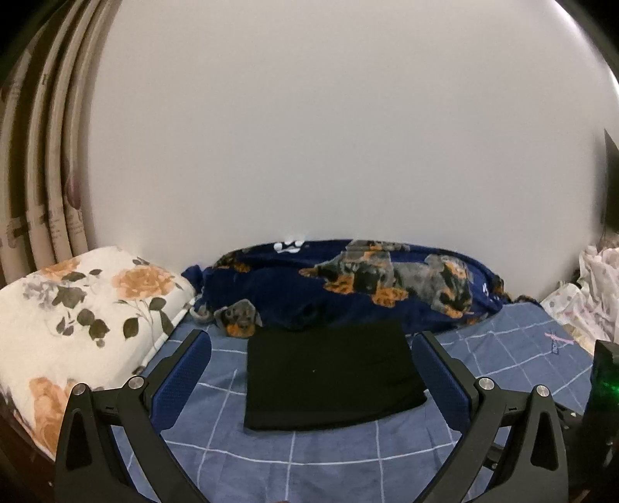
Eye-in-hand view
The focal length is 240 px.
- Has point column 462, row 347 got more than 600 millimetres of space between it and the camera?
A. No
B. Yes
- A
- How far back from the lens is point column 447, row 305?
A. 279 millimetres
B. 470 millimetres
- B
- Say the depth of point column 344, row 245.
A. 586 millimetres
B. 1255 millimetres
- A
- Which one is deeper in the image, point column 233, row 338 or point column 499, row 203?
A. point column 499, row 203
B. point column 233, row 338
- A
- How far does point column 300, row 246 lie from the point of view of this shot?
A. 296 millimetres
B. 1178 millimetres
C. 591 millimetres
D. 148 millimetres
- C
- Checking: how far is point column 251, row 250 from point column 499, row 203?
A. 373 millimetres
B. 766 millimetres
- B
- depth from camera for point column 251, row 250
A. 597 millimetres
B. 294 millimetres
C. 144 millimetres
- A
